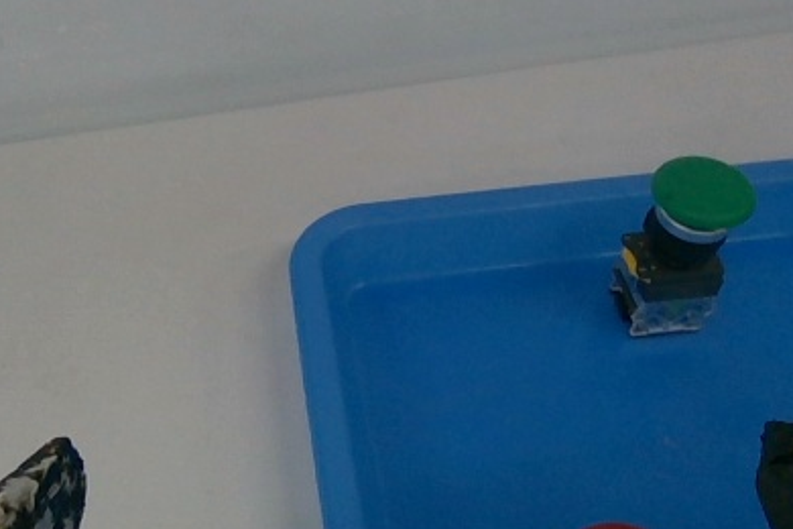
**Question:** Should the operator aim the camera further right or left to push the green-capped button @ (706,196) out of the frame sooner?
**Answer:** Left.

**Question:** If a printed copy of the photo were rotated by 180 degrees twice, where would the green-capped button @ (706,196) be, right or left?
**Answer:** Right.

